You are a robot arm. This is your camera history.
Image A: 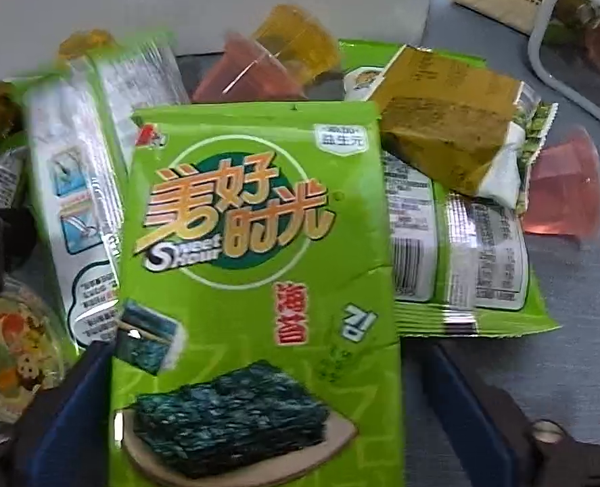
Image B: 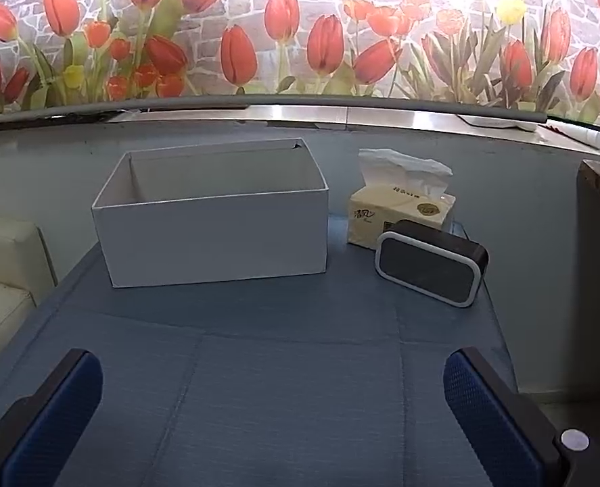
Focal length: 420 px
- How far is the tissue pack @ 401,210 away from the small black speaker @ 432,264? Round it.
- 9 centimetres
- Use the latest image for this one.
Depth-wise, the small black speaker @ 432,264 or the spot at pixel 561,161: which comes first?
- the small black speaker @ 432,264
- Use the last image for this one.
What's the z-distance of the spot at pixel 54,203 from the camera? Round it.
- 87 centimetres
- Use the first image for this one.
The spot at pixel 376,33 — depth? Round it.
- 20 centimetres
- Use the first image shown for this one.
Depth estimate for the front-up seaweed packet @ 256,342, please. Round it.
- 9 centimetres
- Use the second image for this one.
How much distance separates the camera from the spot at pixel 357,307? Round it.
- 49 centimetres
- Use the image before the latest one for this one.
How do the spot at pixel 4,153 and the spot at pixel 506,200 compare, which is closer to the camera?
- the spot at pixel 506,200
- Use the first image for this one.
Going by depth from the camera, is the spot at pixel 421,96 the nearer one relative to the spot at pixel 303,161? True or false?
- false
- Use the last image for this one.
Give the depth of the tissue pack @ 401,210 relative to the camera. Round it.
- 53 centimetres
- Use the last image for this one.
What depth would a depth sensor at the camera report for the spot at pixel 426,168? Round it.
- 52 centimetres
